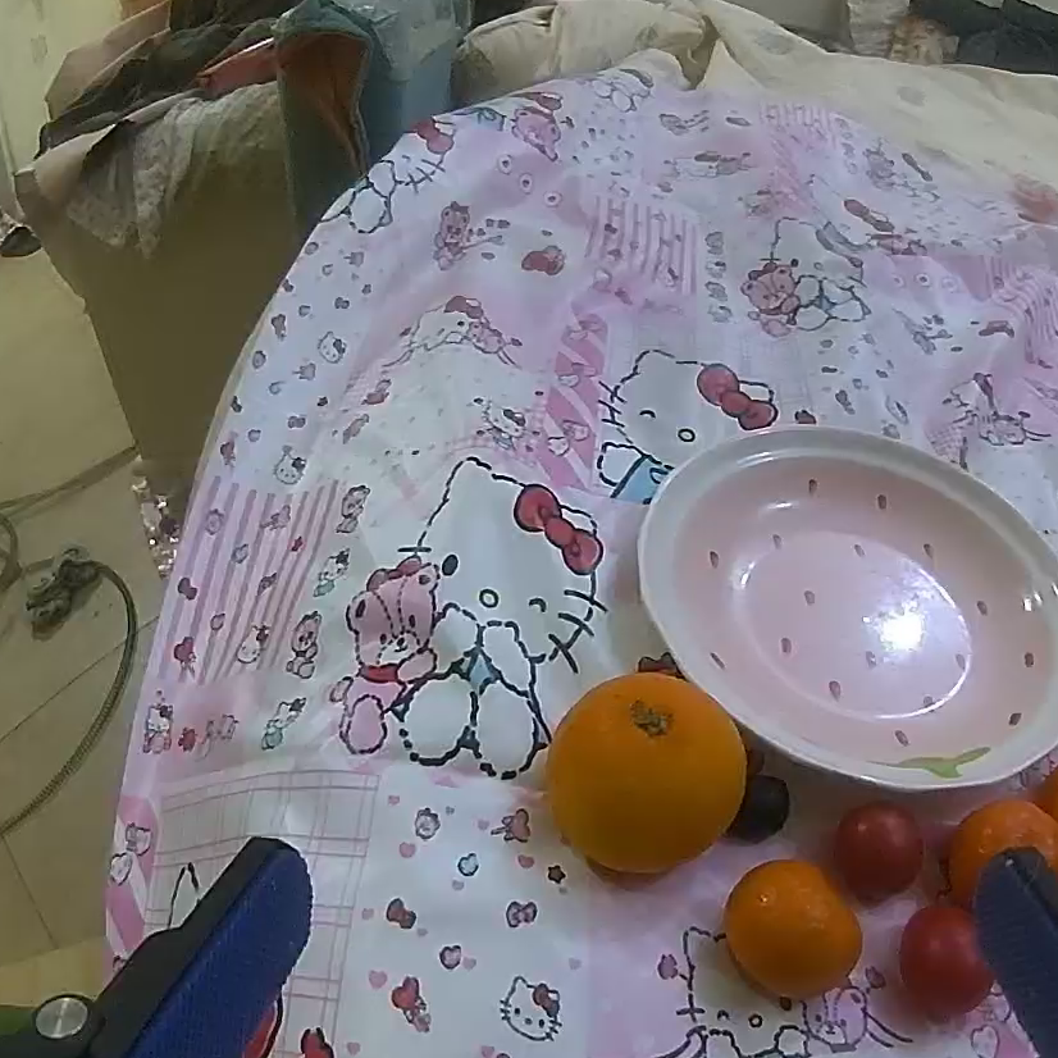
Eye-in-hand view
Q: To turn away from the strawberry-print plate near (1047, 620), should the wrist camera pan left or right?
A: left
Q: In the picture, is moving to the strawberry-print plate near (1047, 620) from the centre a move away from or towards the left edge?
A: away from
